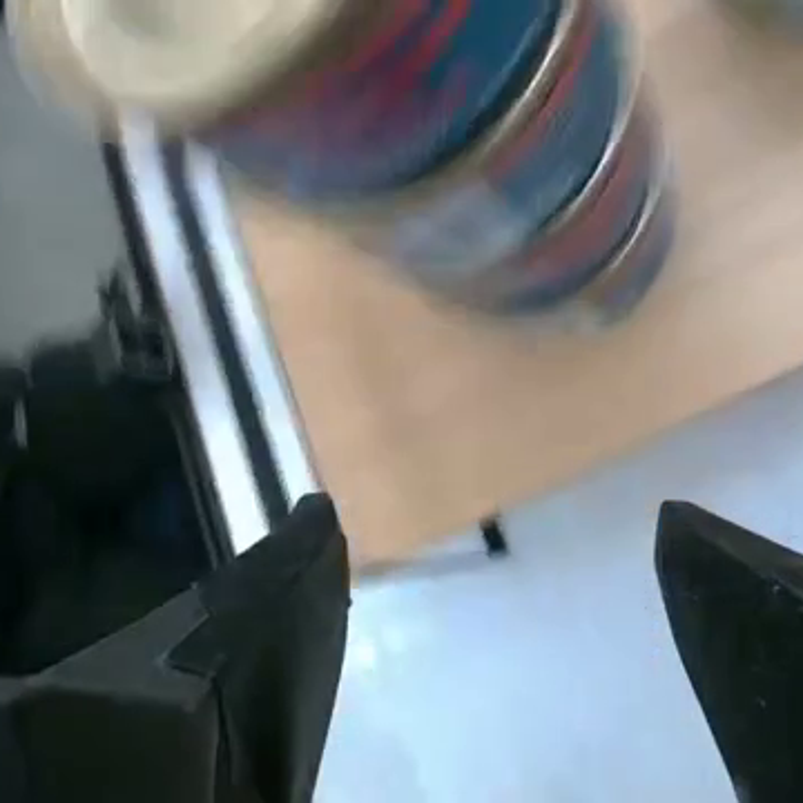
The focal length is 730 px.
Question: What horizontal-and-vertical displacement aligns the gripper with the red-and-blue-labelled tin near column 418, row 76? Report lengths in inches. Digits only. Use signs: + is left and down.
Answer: (0.5, -2.5)

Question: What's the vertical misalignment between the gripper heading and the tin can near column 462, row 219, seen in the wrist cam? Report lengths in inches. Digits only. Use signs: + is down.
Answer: -1.6

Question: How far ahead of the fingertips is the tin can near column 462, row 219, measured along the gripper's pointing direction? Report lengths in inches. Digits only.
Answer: 1.9

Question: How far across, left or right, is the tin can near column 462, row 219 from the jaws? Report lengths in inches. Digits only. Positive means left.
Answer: 0.2

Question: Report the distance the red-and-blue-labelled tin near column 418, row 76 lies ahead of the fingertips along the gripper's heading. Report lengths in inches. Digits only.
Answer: 0.9

